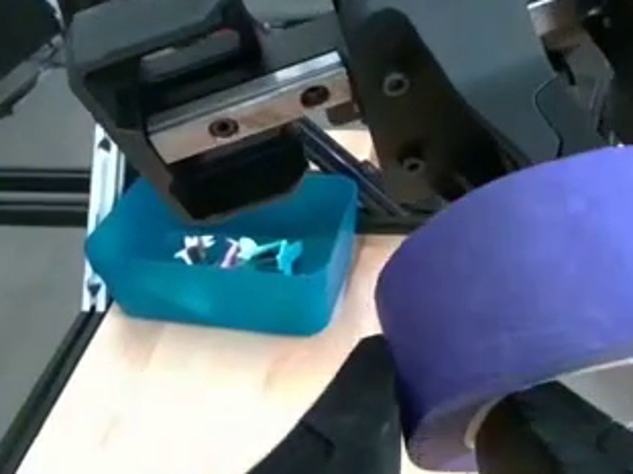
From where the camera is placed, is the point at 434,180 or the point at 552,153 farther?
the point at 434,180

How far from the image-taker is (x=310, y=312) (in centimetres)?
48.1

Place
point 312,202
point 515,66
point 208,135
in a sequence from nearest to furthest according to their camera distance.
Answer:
point 515,66, point 208,135, point 312,202

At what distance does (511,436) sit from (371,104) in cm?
7.1

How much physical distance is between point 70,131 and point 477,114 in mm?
2896

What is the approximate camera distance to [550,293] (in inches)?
3.06

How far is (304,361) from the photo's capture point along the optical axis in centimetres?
47.9

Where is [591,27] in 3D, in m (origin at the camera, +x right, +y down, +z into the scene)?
(0.060, -0.046, 0.139)

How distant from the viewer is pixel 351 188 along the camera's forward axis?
54.0cm

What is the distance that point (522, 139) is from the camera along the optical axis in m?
0.108

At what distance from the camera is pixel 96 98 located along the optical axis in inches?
4.81

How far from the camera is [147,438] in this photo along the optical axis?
1.432 ft

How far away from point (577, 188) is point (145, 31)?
0.263 feet

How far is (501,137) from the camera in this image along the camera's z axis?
0.110 m

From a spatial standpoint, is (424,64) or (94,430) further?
(94,430)

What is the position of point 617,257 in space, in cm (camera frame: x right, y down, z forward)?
(3.7, 0.2, 7.7)

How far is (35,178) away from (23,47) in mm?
2838

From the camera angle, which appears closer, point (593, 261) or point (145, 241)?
point (593, 261)

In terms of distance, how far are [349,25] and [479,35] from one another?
0.023 m

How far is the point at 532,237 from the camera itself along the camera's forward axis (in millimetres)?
81

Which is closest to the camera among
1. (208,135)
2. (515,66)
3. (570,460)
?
(570,460)

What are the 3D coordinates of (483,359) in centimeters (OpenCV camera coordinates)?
(2.1, 1.5, 8.0)

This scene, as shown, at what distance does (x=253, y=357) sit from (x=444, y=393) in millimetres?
413
